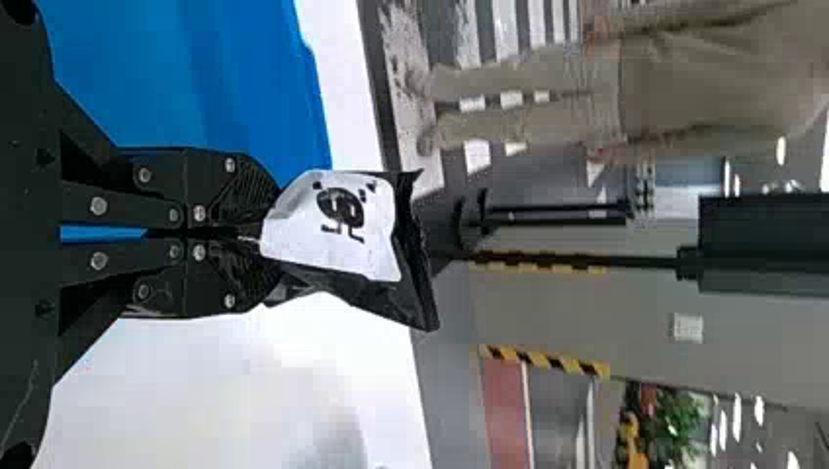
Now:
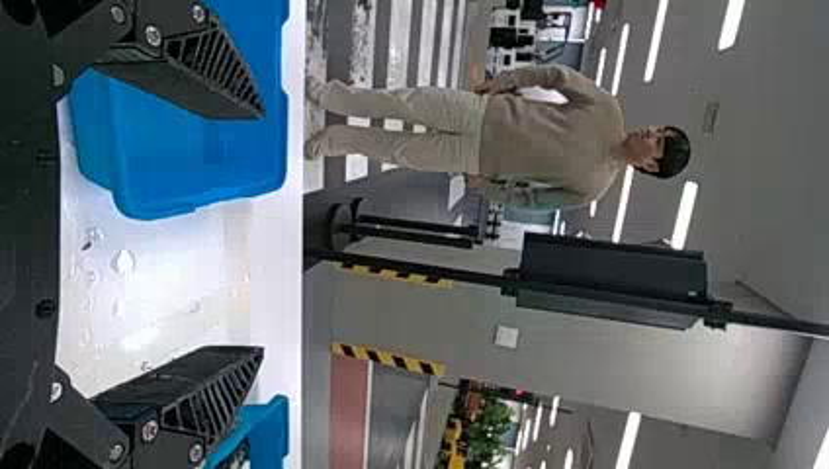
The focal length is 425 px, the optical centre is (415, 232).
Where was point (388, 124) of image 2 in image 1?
[504, 100]
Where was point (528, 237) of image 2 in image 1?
[703, 202]
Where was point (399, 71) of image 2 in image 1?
[509, 42]
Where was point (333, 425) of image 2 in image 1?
[491, 430]
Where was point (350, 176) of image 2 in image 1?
[473, 168]
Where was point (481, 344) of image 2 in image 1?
[657, 340]
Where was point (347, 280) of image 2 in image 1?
[483, 279]
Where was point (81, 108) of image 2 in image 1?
out of view
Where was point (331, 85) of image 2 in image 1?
[435, 72]
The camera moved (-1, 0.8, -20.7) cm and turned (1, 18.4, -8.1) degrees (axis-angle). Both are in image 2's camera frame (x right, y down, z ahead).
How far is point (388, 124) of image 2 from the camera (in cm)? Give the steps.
Match in image 1: (504, 100)
Lens distortion: small
With the camera's turn undone = (504, 100) rotated by (-1, -18.4, 8.1) degrees = (383, 115)
Disparity in y = 115 − 124 = -9 px, too small to triangulate
Depth ≈ 345.9 cm
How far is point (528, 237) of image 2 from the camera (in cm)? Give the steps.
Match in image 1: (703, 202)
Lens distortion: small
With the camera's turn undone = (703, 202) rotated by (-1, -18.4, 8.1) degrees = (536, 239)
Disparity in x = 536 − 528 = 8 px, too small to triangulate
Depth ≈ 181.2 cm
